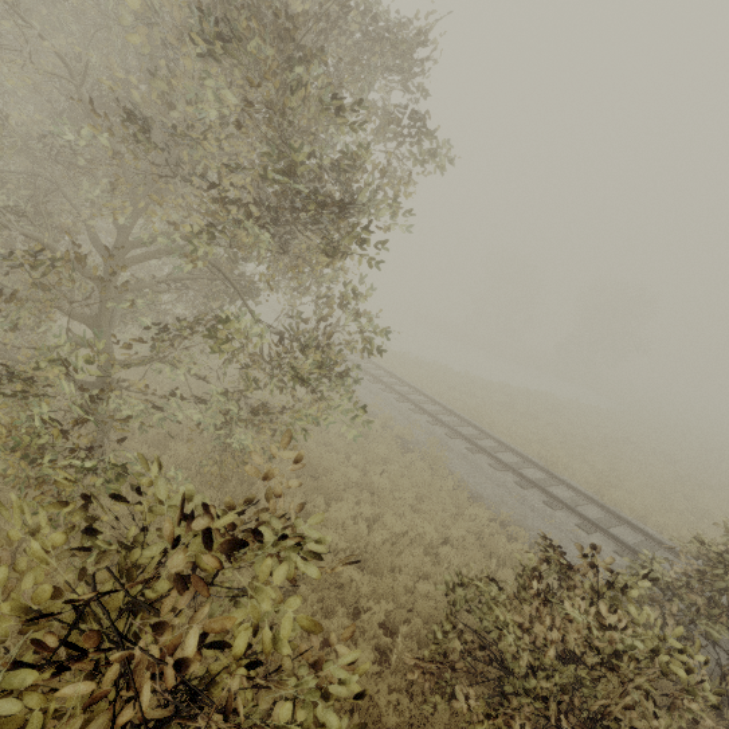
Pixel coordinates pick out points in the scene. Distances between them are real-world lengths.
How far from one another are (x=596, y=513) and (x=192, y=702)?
12.3m

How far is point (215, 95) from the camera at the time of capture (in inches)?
164

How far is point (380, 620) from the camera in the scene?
6618 mm

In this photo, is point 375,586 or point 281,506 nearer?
point 281,506

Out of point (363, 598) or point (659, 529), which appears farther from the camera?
point (659, 529)

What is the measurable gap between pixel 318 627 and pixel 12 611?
1593mm

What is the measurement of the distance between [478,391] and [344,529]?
54.5 ft

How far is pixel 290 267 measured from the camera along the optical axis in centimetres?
471

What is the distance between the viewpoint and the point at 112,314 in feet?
26.7

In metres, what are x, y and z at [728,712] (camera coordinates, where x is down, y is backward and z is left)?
(5.69, -7.04, -5.95)

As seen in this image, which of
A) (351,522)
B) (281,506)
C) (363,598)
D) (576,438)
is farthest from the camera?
(576,438)

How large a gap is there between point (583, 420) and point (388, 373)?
12.6 metres

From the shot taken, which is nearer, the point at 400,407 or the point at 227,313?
the point at 227,313

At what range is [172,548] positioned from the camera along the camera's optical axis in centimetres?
229

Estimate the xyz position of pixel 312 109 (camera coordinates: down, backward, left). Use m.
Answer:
(-2.62, -4.39, 0.54)

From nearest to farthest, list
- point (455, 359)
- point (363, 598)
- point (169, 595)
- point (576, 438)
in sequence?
point (169, 595)
point (363, 598)
point (576, 438)
point (455, 359)

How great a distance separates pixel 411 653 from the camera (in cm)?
625

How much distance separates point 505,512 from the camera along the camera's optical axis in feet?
35.5
